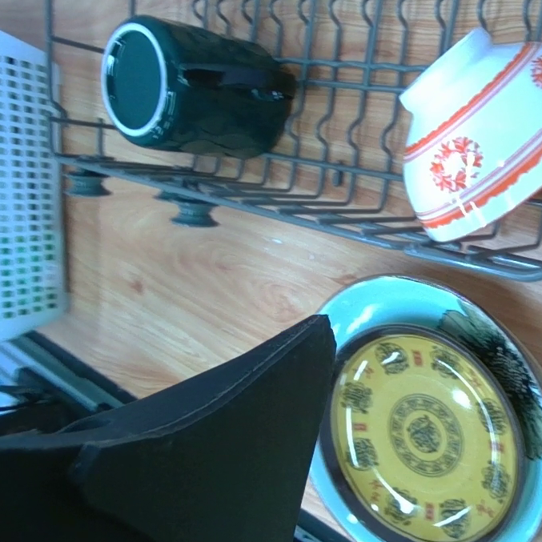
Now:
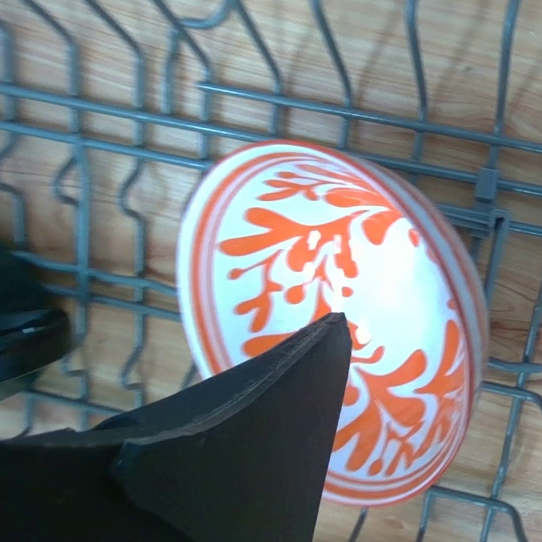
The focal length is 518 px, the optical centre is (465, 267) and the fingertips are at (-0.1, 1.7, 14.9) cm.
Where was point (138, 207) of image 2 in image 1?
[340, 19]
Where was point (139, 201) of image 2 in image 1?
[340, 16]
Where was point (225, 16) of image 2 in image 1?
out of view
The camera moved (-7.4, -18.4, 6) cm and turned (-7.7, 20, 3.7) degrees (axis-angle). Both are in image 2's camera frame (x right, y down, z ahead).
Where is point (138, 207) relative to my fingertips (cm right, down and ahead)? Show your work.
Same point in image 1: (340, 19)
Lens distortion: small
Without the rotation = (340, 19) rotated by (7.7, -20, -3.7) degrees = (74, -113)
Shift in y = -113 - 207 = -320 px
Pixels from centre = -113 - 267 = -380 px
Depth = (focal length * move down - pixels from centre * move ahead) / shift = (518 * (-18.4) - (-380) * 6) / (-320) = (-9531.2 - (-2280)) / (-320) = -7251.2 / (-320) = 22.7 cm
Right of the camera: about -14.5 cm
Down from the camera: about -2.6 cm
Offset = (right, down, depth) - fingertips = (-14.5, -2.6, 22.7) - (-0.1, 1.7, 14.9) = (-14.4, -4.3, 7.8) cm
Between the fingers? no
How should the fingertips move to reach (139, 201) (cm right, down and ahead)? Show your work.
Same point in image 1: (340, 16)
Lens distortion: small
Without the rotation = (340, 16) rotated by (7.7, -20, -3.7) degrees = (73, -117)
Shift in y = -117 - 201 = -318 px
Pixels from centre = -117 - 267 = -384 px
Depth = (focal length * move down - pixels from centre * move ahead) / shift = (518 * (-18.4) - (-384) * 6) / (-318) = (-9531.2 - (-2304)) / (-318) = -7227.2 / (-318) = 22.7 cm
Right of the camera: about -14.5 cm
Down from the camera: about -2.9 cm
Offset = (right, down, depth) - fingertips = (-14.5, -2.9, 22.7) - (-0.1, 1.7, 14.9) = (-14.4, -4.6, 7.8) cm
Between the fingers? no
